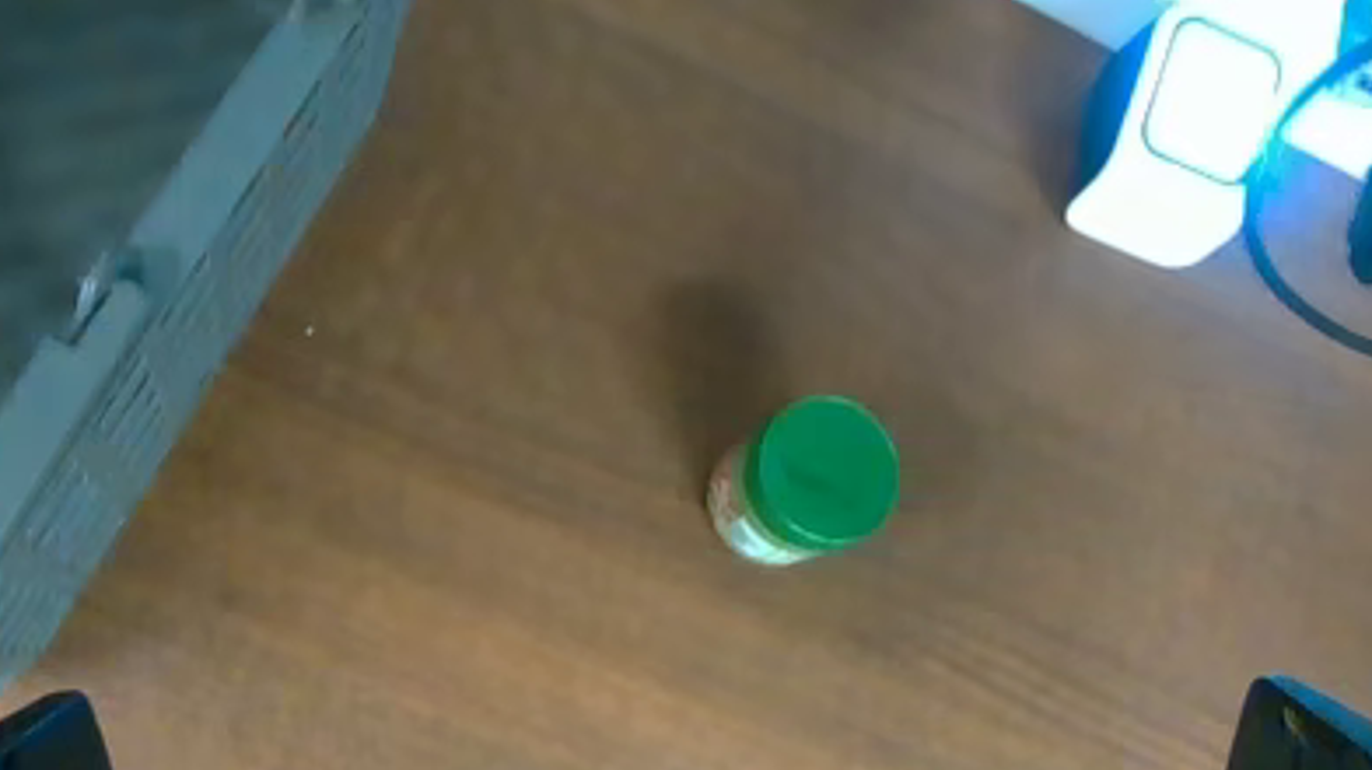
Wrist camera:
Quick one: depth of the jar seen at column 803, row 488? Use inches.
19.3 in
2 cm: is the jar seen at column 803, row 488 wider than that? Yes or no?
yes
